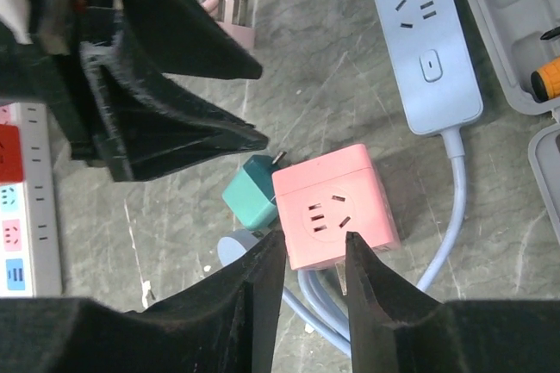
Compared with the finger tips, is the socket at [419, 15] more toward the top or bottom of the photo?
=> top
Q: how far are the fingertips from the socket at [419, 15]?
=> 157 mm
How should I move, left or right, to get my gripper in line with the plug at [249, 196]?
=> left
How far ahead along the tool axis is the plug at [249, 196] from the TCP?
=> 93 mm
